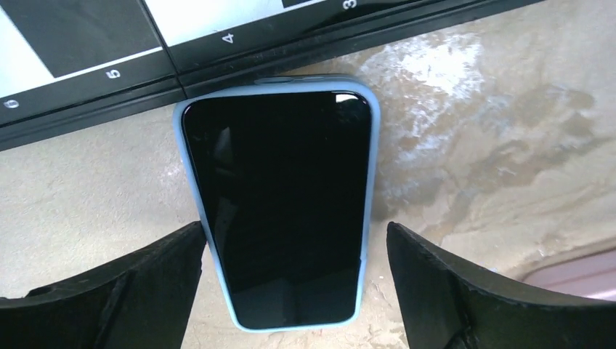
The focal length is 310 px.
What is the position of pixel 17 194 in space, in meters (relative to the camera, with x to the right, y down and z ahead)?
(-0.136, 0.008, 0.142)

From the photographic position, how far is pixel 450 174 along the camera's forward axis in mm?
144

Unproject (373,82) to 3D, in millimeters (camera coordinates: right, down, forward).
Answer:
(23, -36, 119)

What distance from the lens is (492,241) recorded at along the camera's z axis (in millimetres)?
170

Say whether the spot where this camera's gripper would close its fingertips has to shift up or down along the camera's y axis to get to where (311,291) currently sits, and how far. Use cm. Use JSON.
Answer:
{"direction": "down", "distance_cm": 3.7}

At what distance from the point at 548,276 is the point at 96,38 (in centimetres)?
24.1

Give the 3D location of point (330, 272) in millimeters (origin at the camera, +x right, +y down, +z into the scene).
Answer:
(9, 49, 161)

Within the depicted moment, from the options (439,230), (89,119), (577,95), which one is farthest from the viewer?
(439,230)

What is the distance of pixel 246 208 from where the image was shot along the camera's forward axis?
5.28 inches

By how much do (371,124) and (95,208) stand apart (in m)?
0.134

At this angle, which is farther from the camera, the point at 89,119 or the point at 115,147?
the point at 115,147

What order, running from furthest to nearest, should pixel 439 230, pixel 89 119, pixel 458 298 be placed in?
pixel 439 230 > pixel 89 119 > pixel 458 298

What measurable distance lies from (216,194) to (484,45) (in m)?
0.117

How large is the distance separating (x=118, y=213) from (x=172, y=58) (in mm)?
95

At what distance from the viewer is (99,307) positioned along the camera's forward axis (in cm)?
7.3

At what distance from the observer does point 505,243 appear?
17.2 centimetres

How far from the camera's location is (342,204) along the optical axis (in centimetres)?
13.6

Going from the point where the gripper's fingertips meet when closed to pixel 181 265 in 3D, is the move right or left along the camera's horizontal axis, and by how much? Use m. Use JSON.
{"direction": "left", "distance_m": 0.042}

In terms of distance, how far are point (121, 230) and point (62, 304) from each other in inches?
4.13

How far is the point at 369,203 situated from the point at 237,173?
5.8 centimetres

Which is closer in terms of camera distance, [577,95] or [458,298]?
[458,298]

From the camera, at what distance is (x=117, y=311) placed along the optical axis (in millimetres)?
79

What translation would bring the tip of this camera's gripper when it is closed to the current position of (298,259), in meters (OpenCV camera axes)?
(0.001, 0.016, 0.006)

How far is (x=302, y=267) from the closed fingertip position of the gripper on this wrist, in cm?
2.3

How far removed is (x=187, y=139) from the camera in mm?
114

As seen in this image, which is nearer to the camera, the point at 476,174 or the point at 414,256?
the point at 414,256

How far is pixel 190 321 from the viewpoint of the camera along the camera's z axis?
0.664 feet
